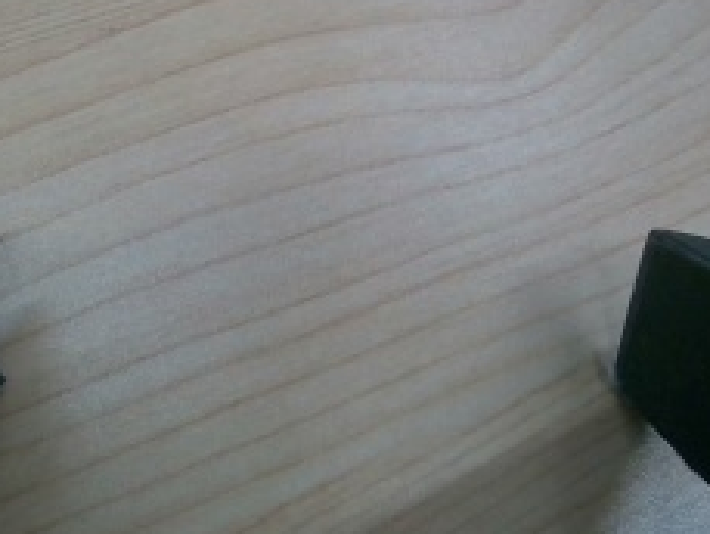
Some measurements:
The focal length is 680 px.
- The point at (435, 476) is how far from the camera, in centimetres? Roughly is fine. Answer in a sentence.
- In this image, the depth of the point at (435, 476) is roughly 10 centimetres.
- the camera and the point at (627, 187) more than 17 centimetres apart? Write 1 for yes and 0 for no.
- 0
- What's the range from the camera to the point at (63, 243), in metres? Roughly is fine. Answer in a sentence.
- In camera coordinates, the point at (63, 243) has a depth of 0.10 metres.
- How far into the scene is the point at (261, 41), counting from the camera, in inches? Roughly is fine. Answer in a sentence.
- The point at (261, 41) sits 5 inches from the camera.
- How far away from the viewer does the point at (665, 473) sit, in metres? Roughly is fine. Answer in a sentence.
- Seen from the camera, the point at (665, 473) lies at a depth of 0.10 metres.
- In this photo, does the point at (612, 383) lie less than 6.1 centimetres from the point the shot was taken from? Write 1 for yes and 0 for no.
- 0
